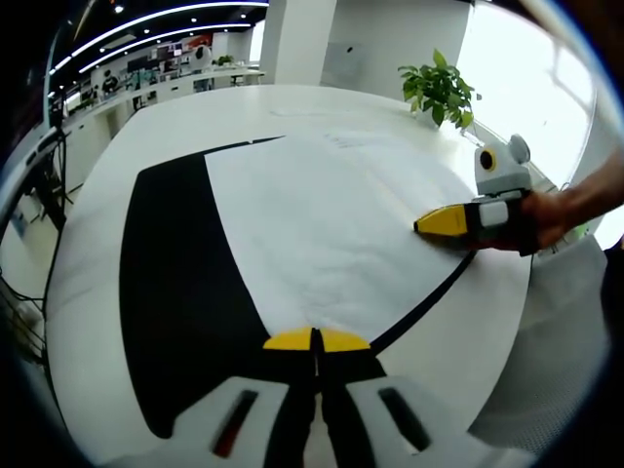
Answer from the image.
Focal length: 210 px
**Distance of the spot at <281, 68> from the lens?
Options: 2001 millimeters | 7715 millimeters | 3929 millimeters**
2001 millimeters

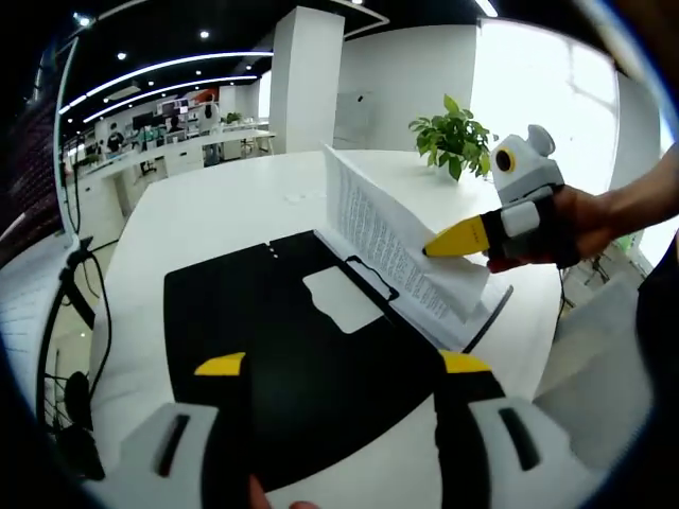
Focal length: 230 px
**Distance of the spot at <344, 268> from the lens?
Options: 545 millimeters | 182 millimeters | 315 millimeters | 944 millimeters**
315 millimeters

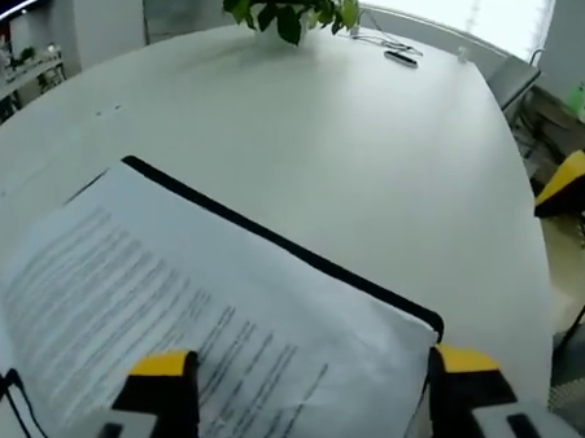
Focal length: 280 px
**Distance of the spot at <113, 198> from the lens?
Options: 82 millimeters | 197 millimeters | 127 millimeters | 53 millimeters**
197 millimeters

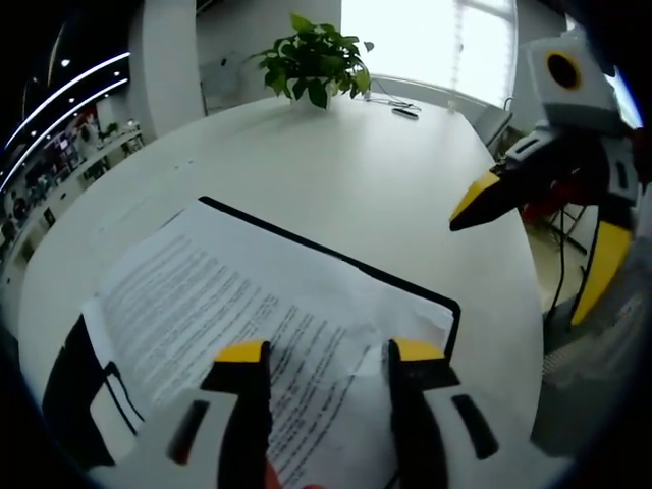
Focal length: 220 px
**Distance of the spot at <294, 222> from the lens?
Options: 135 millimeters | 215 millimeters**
215 millimeters

